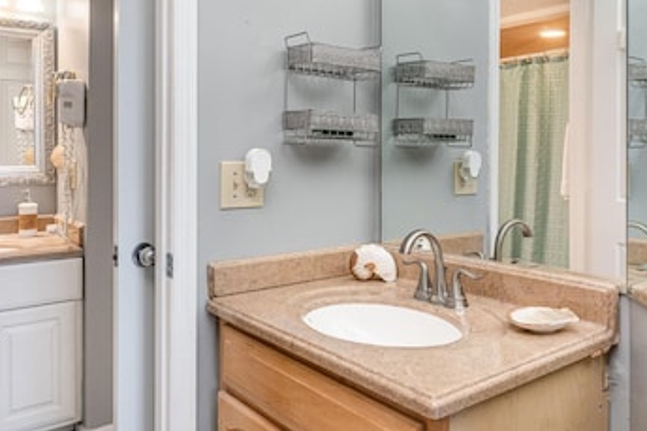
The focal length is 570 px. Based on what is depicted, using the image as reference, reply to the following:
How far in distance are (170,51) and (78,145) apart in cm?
147

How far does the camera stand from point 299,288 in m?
1.54

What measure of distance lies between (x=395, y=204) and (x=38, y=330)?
170 cm

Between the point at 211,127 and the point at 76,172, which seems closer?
the point at 211,127

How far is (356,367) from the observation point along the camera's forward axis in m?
0.99

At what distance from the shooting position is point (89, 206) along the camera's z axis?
2.48 m

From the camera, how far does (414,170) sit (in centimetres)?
168

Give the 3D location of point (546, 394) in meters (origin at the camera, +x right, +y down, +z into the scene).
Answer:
(0.40, 0.32, 1.05)

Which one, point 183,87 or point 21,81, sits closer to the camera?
point 183,87

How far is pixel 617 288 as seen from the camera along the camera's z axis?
3.87 feet

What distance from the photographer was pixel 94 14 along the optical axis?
2381 millimetres

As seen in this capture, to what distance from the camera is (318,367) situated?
1.12 meters

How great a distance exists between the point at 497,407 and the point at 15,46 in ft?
9.27

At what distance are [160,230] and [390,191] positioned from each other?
0.68 metres

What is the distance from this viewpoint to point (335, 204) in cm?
168

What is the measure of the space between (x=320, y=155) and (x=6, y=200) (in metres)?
1.98

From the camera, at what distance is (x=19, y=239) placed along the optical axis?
2718mm

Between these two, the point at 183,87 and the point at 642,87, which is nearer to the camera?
the point at 642,87

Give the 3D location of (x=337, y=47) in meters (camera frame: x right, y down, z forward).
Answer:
(0.04, -0.47, 1.55)

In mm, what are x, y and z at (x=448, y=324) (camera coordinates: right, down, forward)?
(276, 235, 1276)

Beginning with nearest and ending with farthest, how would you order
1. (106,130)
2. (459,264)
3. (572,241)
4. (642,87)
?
(642,87), (572,241), (459,264), (106,130)

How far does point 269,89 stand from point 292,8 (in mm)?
239

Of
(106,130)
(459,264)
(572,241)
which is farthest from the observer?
(106,130)
